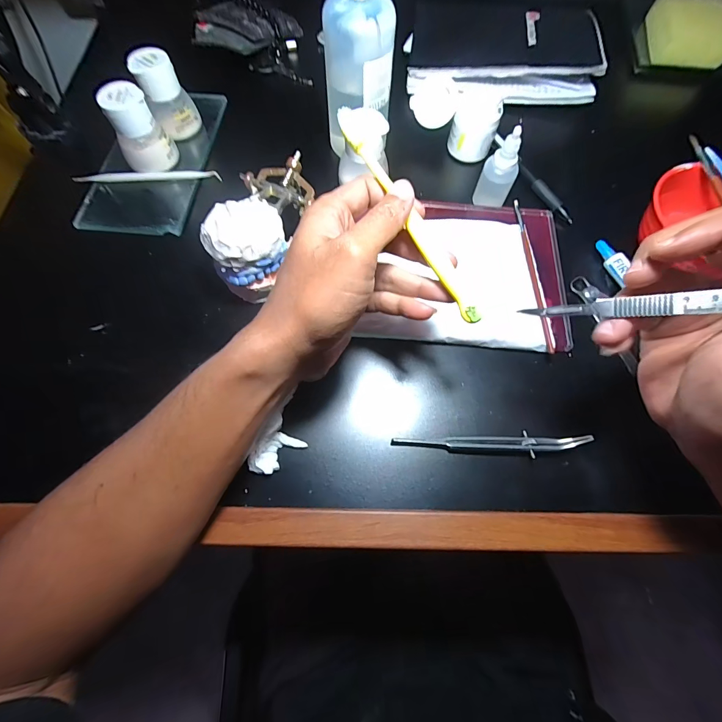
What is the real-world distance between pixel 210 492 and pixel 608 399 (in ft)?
0.957

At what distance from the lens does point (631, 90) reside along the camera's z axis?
1.506 ft

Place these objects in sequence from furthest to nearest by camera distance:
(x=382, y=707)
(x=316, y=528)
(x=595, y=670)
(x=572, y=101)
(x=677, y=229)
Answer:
(x=595, y=670) > (x=572, y=101) > (x=382, y=707) > (x=316, y=528) > (x=677, y=229)

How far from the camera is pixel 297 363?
0.204m

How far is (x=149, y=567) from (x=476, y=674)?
1.257ft

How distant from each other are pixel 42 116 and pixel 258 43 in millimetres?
239

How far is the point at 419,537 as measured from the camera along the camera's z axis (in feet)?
0.787

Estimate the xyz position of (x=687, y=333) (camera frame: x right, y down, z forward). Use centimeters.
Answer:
(18.1, -1.5, 19.6)

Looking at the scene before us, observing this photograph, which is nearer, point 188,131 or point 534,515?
point 534,515

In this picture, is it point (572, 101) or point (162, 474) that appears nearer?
point (162, 474)

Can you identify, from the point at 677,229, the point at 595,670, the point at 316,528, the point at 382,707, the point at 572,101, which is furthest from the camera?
the point at 595,670

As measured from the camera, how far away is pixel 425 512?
0.815ft

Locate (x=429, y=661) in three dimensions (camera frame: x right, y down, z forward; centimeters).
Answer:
(7.8, 34.4, 40.4)

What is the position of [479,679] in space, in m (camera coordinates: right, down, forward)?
(0.128, 0.344, 0.382)

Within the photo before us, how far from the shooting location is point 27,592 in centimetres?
17.2

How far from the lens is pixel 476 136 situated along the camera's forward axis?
354 millimetres

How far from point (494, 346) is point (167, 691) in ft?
3.118

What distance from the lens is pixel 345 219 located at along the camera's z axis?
0.214 metres

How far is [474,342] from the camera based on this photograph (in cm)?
29.7

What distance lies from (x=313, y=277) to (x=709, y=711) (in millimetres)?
1229

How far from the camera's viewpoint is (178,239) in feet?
1.106

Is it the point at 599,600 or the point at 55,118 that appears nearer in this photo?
the point at 55,118

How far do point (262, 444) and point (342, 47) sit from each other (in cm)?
32.0
